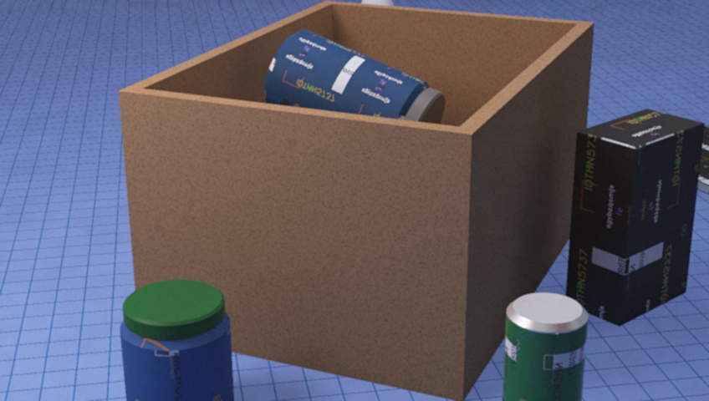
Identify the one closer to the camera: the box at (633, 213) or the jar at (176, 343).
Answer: The jar.
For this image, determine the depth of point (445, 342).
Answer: 87.3 cm.
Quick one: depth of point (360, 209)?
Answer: 86.3 cm.
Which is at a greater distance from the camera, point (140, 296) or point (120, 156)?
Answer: Point (120, 156).
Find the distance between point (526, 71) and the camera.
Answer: 96.8 cm.
